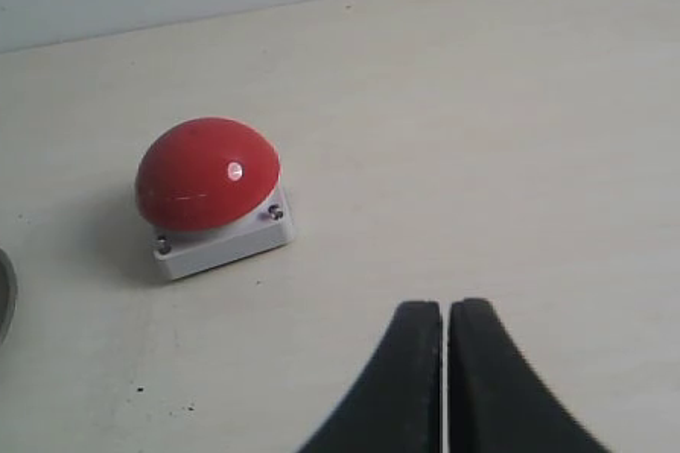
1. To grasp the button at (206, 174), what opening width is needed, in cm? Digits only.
8.7
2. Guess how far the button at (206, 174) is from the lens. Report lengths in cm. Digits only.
44.5
